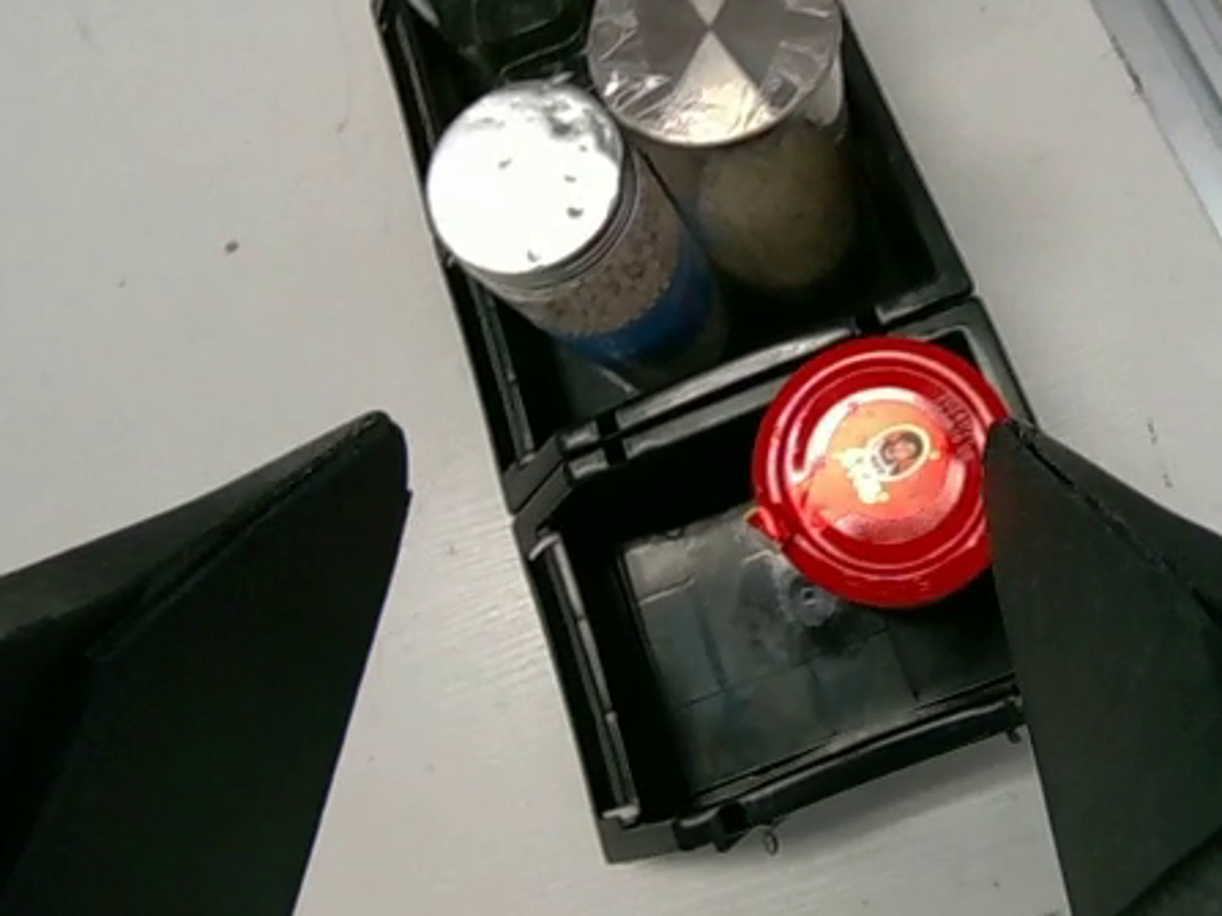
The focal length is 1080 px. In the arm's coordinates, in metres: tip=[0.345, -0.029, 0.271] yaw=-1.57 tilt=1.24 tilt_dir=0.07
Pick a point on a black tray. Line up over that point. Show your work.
Black tray: at (564, 668)
Where the gripper would land: (814, 556)
Offset right in the image: about -0.098 m
Offset up in the image: about -0.022 m
Image right, in the arm's axes = (cos(yaw), sin(yaw)) = (cos(-1.57), sin(-1.57)) = (0.001, -1.000)
Image up, in the arm's axes = (-sin(yaw), cos(yaw)) = (1.000, 0.001)
Move = offset right * image right + offset up * image up = -0.098 * (0.001, -1.000) + (-0.022) * (1.000, 0.001) = (-0.022, 0.098) m
Goal = tip + move = (0.345, -0.029) + (-0.022, 0.098) = (0.323, 0.069) m
Length of the move = sqrt((-0.022)^2 + 0.098^2) = 0.100 m
Lined up to begin with (within 0.02 m)? 0.100 >= 0.02, so no
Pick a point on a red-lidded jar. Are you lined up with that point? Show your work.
Red-lidded jar: at (881, 471)
Where the gripper would land: (814, 556)
Offset right in the image: about 0.017 m
Offset up in the image: about 0.020 m
Image right, in the arm's axes = (cos(yaw), sin(yaw)) = (cos(-1.57), sin(-1.57)) = (0.001, -1.000)
Image up, in the arm's axes = (-sin(yaw), cos(yaw)) = (1.000, 0.001)
Move = offset right * image right + offset up * image up = 0.017 * (0.001, -1.000) + 0.020 * (1.000, 0.001) = (0.020, -0.017) m
Goal = tip + move = (0.345, -0.029) + (0.020, -0.017) = (0.365, -0.046) m
Length of the move = sqrt(0.020^2 + (-0.017)^2) = 0.026 m
Lined up (within 0.02 m)? 0.026 >= 0.02, so no
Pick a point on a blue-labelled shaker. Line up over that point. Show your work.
Blue-labelled shaker: at (539, 206)
Where the gripper would land: (814, 556)
Offset right in the image: about -0.070 m
Offset up in the image: about 0.091 m
Image right, in the arm's axes = (cos(yaw), sin(yaw)) = (cos(-1.57), sin(-1.57)) = (0.001, -1.000)
Image up, in the arm's axes = (-sin(yaw), cos(yaw)) = (1.000, 0.001)
Move = offset right * image right + offset up * image up = -0.070 * (0.001, -1.000) + 0.091 * (1.000, 0.001) = (0.091, 0.070) m
Goal = tip + move = (0.345, -0.029) + (0.091, 0.070) = (0.436, 0.041) m
Length of the move = sqrt(0.091^2 + 0.070^2) = 0.115 m
Lined up to begin with (within 0.02 m)? 0.115 >= 0.02, so no
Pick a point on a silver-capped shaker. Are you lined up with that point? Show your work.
Silver-capped shaker: at (717, 39)
Where the gripper would land: (814, 556)
Offset right in the image: about -0.020 m
Offset up in the image: about 0.133 m
Image right, in the arm's axes = (cos(yaw), sin(yaw)) = (cos(-1.57), sin(-1.57)) = (0.001, -1.000)
Image up, in the arm's axes = (-sin(yaw), cos(yaw)) = (1.000, 0.001)
Move = offset right * image right + offset up * image up = -0.020 * (0.001, -1.000) + 0.133 * (1.000, 0.001) = (0.133, 0.020) m
Goal = tip + move = (0.345, -0.029) + (0.133, 0.020) = (0.478, -0.009) m
Length of the move = sqrt(0.133^2 + 0.020^2) = 0.134 m
Lined up (within 0.02 m)? 0.134 >= 0.02, so no
